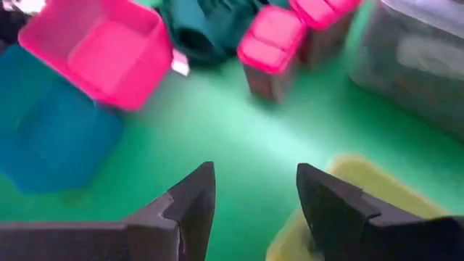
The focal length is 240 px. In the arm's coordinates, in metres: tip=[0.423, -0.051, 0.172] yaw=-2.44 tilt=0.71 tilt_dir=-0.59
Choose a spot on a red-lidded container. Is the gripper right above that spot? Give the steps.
Red-lidded container: pixel (271, 42)
Going straight down, the gripper lands at: (278, 193)
Gap right in the picture: about 0.005 m (as if seen from straight overhead; perspective puts the point's pixel left of the landing spot)
Gap up in the picture: about 0.137 m
Picture right, in the arm's axes = (cos(yaw), sin(yaw)) = (cos(-2.44), sin(-2.44)) = (-0.764, -0.645)
Picture up, in the arm's axes = (-sin(yaw), cos(yaw)) = (0.645, -0.764)
Move = gap right * picture right + gap up * picture up = 0.005 * (-0.764, -0.645) + 0.137 * (0.645, -0.764) = (0.085, -0.108) m
Target = tip + move = (0.423, -0.051) + (0.085, -0.108) = (0.508, -0.159) m
Distance to move = sqrt(0.085^2 + (-0.108)^2) = 0.137 m
Lined up (within 0.02 m)? 0.137 >= 0.02, so no
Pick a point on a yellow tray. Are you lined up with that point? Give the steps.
Yellow tray: pixel (353, 170)
Going straight down, the gripper lands at: (278, 193)
Gap right in the picture: about 0.069 m
Gap up in the picture: about 0.016 m
Picture right, in the arm's axes = (cos(yaw), sin(yaw)) = (cos(-2.44), sin(-2.44)) = (-0.764, -0.645)
Picture up, in the arm's axes = (-sin(yaw), cos(yaw)) = (0.645, -0.764)
Move = gap right * picture right + gap up * picture up = 0.069 * (-0.764, -0.645) + 0.016 * (0.645, -0.764) = (-0.042, -0.057) m
Target = tip + move = (0.423, -0.051) + (-0.042, -0.057) = (0.381, -0.108) m
Distance to move = sqrt((-0.042)^2 + (-0.057)^2) = 0.071 m
Lined up (within 0.02 m)? 0.071 >= 0.02, so no
